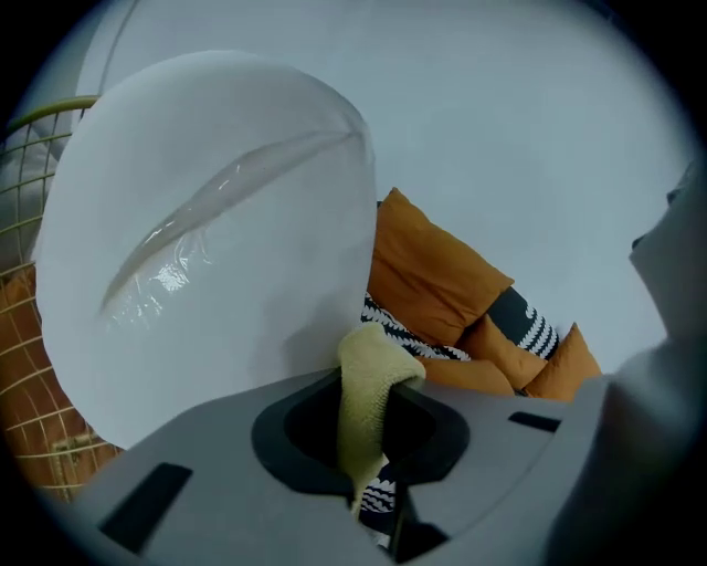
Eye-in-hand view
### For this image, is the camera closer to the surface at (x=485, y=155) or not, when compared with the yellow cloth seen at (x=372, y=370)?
No.

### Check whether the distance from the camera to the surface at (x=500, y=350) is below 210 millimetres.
No.

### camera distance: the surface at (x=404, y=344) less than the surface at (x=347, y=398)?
No.

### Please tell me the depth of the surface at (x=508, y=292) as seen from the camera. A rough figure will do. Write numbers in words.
Four hundred eighty-six millimetres.

